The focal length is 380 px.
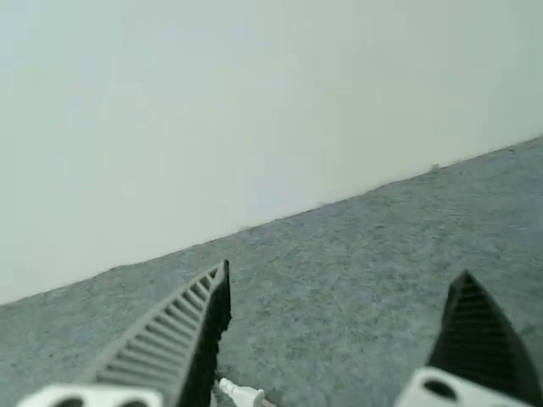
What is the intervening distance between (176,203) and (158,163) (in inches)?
2.36

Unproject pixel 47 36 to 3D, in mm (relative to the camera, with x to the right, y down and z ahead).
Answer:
(-223, -168, 382)

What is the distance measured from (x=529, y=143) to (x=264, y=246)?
1.486 feet

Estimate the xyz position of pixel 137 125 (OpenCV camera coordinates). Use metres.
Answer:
(-0.155, -0.093, 0.446)

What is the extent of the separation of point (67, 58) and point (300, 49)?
25.3 cm

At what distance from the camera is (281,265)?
438mm

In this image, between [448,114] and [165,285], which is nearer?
[165,285]

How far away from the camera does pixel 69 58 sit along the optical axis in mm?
396

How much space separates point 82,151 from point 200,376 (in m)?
0.419

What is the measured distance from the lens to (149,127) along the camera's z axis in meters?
0.452

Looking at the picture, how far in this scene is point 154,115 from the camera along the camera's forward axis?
0.446 meters

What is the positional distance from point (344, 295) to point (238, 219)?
215 millimetres

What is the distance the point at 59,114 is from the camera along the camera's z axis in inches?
16.45

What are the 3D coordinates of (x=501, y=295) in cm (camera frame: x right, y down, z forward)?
(21.0, 8.3, 35.2)

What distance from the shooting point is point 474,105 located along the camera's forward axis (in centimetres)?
54.7

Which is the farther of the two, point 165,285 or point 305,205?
point 305,205

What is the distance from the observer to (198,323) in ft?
0.310

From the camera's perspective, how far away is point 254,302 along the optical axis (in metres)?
0.392

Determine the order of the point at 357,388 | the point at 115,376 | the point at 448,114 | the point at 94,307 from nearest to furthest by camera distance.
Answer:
the point at 115,376
the point at 357,388
the point at 94,307
the point at 448,114

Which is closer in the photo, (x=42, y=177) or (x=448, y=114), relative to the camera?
(x=42, y=177)

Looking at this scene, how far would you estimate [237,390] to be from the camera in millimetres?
292

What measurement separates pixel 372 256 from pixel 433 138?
23.8cm

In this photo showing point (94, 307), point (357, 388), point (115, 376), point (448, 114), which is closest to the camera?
point (115, 376)
